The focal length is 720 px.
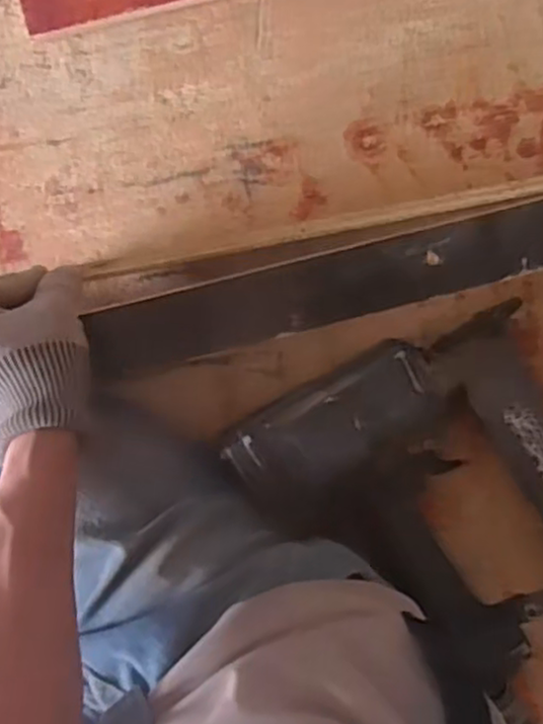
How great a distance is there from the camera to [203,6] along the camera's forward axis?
53.0cm

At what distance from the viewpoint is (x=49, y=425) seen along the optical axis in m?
0.412

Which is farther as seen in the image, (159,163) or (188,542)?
(159,163)

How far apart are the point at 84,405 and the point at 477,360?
274 mm

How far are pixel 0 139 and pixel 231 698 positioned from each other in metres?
0.429

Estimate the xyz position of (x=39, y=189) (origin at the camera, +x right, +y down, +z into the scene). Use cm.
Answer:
(-18.0, -13.4, 54.9)

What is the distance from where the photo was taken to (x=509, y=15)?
543 millimetres

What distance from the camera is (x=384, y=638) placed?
442 mm

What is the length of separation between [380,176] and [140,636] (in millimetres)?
373

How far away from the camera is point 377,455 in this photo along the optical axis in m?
0.513

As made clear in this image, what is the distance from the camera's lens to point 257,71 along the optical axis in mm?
542

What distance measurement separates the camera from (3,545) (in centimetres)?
37.6

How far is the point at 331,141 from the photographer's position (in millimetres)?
554

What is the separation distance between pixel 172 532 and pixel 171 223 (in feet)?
0.769

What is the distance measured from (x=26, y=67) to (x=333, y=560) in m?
0.430

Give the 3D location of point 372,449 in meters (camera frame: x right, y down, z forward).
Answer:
(0.070, 0.060, 0.507)

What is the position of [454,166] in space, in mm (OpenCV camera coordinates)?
(141, -152, 556)

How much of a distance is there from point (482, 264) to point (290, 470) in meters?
0.189

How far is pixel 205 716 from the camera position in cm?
42.0
